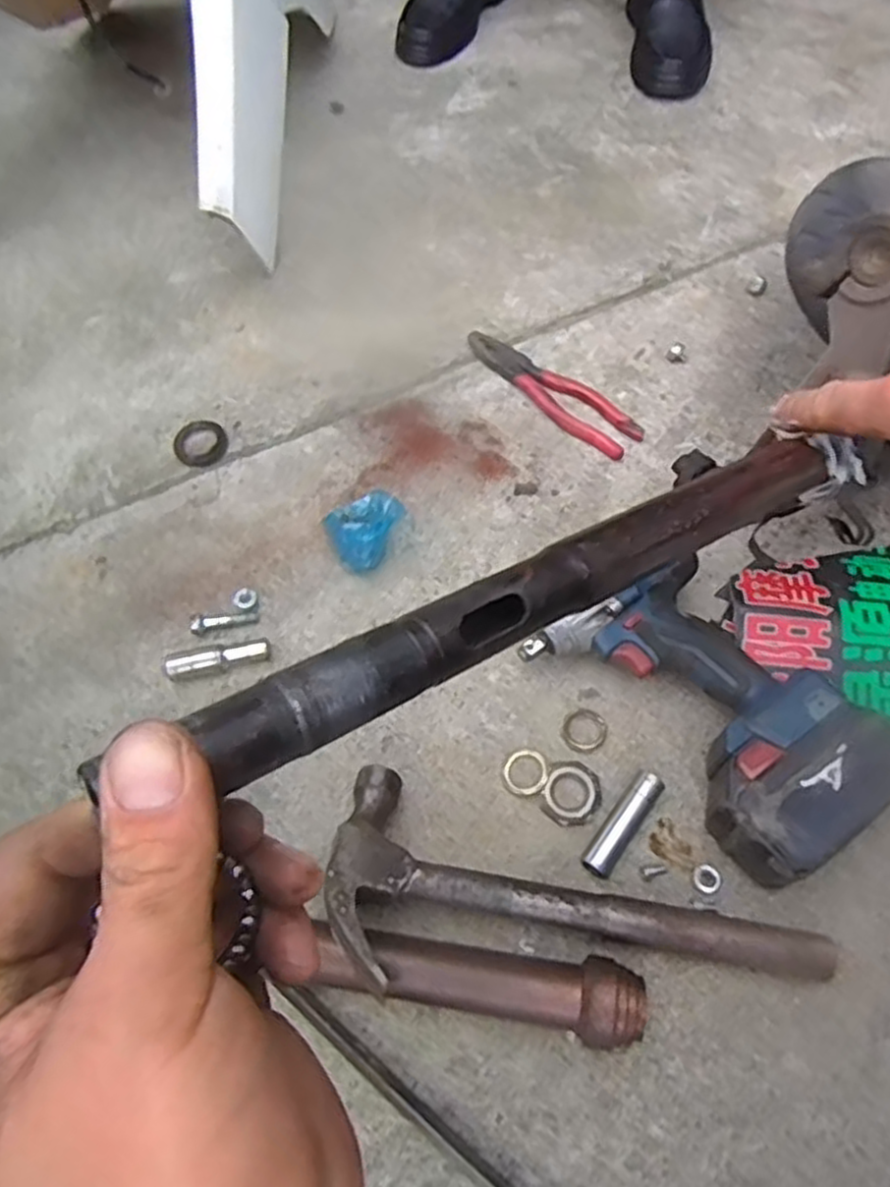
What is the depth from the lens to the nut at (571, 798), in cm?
54.4
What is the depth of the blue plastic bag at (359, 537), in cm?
63.4
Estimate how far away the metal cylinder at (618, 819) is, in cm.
52.8
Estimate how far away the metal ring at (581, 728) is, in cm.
56.3
